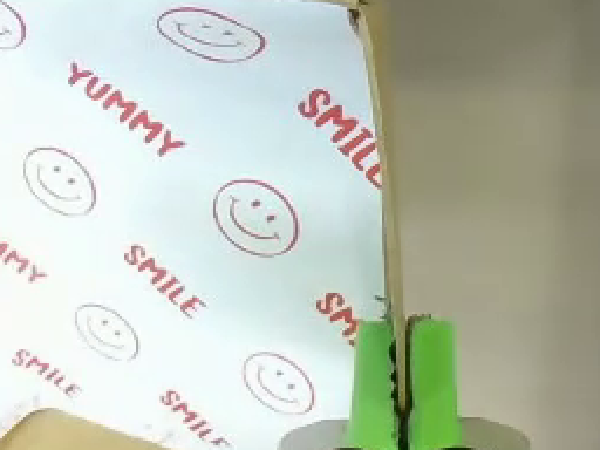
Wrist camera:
depth from camera for pixel x=411, y=165
[cm] A rough figure will do. Just the number. Answer: 32
What's the camera depth reading for pixel x=362, y=448? [cm] A rough figure will do. Just the number. Answer: 11
Find the depth of pixel x=528, y=240. [cm] A rough figure will do. Just the number. Answer: 33
